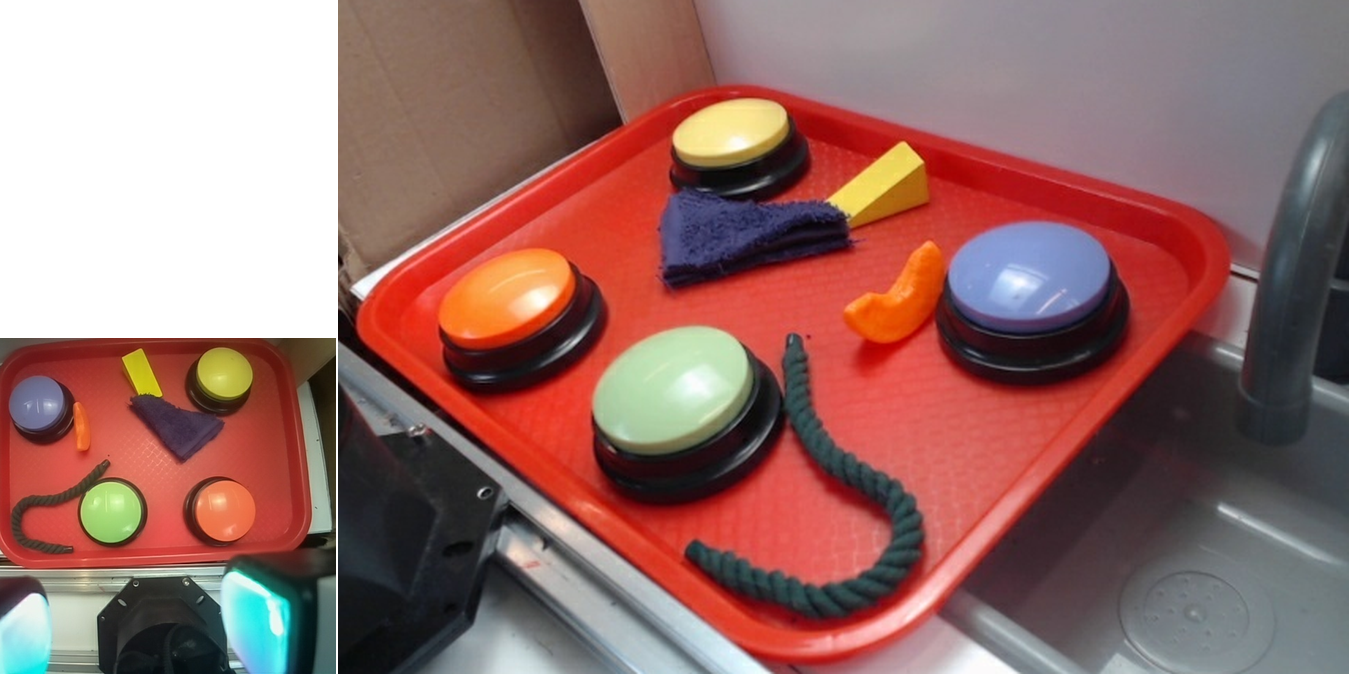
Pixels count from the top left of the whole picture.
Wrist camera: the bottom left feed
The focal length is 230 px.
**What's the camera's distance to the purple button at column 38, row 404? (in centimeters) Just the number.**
27.9

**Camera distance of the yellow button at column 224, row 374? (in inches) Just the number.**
10.9

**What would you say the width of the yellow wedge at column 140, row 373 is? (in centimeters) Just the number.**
3.4

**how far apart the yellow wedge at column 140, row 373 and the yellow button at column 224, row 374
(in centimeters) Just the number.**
10.5

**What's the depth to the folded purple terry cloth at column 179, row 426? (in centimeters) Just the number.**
28.6

